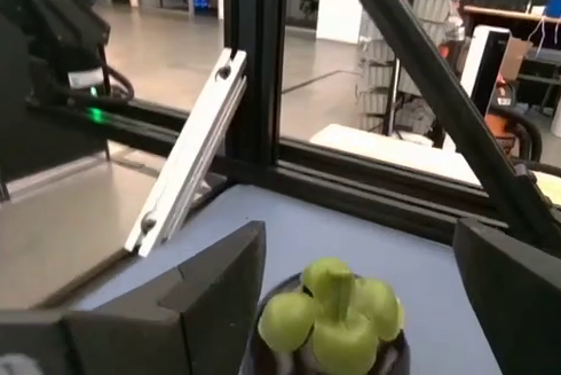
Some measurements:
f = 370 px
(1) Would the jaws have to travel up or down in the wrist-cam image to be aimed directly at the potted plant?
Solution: Down
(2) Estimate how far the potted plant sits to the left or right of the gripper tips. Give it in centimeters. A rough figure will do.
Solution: Left: 1 cm
